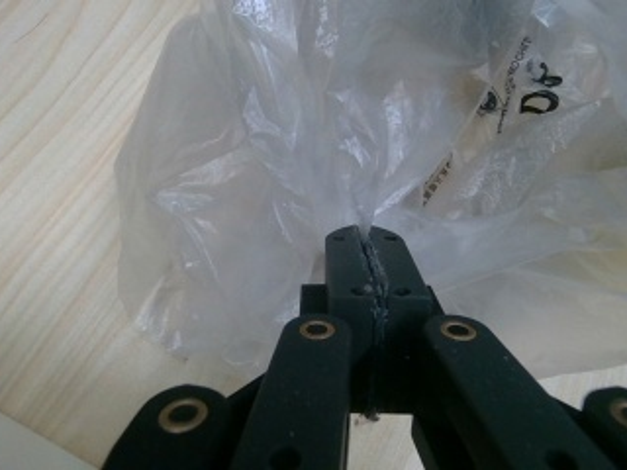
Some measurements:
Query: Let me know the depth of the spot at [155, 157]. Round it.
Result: 18 cm from the camera.
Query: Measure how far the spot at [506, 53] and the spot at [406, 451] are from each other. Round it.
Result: About 17 cm.
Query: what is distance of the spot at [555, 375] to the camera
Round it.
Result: That's 17 cm.
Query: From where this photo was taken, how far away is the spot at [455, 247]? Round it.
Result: Maybe 17 cm.
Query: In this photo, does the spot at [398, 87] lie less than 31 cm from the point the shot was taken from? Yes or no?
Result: Yes
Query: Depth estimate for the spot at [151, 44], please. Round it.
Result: The spot at [151, 44] sits about 20 cm away.
